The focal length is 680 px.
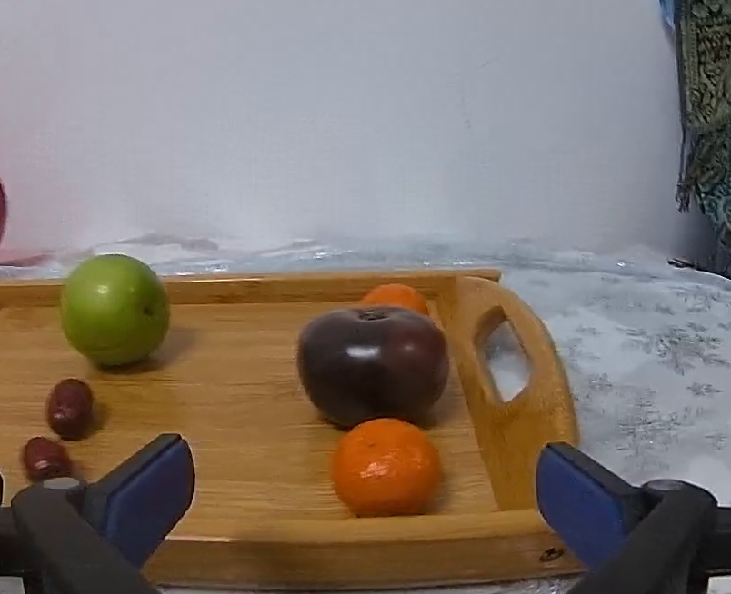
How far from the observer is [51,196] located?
0.717 meters

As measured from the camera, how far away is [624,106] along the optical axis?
70.2 cm

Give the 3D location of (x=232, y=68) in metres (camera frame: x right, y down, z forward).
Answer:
(-0.141, -0.242, 0.681)

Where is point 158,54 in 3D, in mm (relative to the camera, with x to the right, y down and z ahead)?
(-222, -260, 672)

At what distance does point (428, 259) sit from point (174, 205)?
32.2 centimetres

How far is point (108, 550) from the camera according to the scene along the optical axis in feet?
0.246

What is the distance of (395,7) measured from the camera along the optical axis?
0.665 metres

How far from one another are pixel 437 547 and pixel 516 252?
424 mm

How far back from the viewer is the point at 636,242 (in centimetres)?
75.3

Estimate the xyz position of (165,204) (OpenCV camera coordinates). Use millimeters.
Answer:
(-221, -102, 726)

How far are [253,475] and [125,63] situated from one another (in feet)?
1.871

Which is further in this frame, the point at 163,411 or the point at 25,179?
the point at 25,179

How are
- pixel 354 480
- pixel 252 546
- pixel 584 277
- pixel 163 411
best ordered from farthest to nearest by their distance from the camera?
pixel 584 277, pixel 163 411, pixel 354 480, pixel 252 546

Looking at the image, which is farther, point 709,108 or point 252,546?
point 709,108

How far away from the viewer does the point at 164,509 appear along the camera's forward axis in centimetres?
11.4

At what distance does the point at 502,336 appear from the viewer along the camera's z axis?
37.9cm

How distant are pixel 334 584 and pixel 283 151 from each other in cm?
57.1

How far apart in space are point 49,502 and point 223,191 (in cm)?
66.3

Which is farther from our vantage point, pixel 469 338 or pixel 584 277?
pixel 584 277

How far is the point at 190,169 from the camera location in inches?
28.11

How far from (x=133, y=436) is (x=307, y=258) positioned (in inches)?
13.92

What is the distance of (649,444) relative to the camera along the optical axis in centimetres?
28.2

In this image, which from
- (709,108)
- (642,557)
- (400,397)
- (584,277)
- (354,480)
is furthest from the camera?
(709,108)
